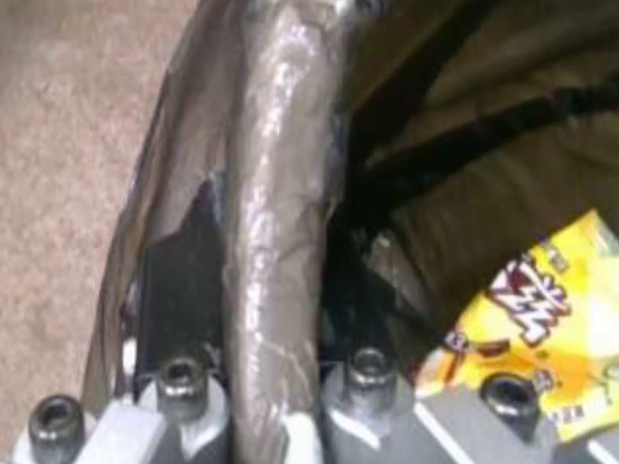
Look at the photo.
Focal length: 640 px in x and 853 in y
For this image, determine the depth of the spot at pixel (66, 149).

About 26.6 inches.

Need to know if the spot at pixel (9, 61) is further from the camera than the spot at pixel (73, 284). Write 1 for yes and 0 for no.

1

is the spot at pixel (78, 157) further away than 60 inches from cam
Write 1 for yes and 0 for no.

0

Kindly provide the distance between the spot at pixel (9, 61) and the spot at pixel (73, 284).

About 10.9 inches.

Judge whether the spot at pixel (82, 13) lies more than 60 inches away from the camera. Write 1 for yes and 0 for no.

0

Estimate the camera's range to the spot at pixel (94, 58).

About 29.6 inches.

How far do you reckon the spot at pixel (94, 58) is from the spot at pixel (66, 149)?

About 4.7 inches.

